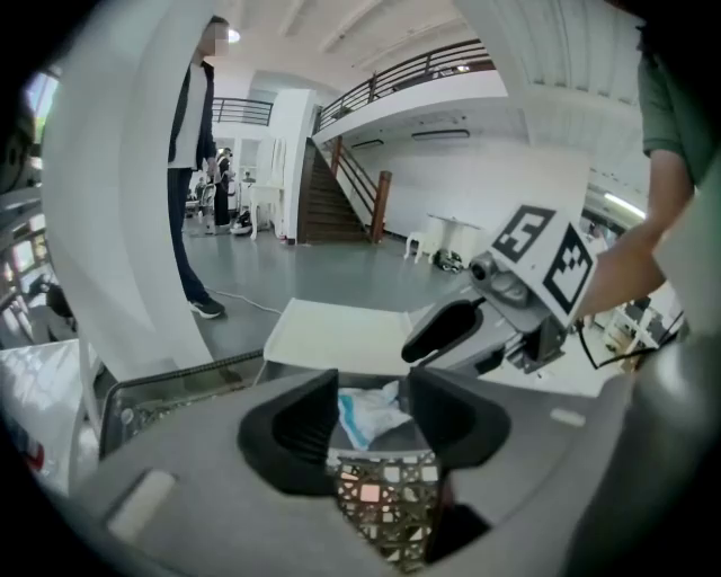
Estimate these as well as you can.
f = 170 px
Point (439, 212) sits 2.77 meters from the camera.
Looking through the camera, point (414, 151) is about 2.81 meters away.
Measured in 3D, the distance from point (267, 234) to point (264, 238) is 0.20 meters.
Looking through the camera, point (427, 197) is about 2.88 meters away.
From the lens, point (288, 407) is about 0.05 meters away.
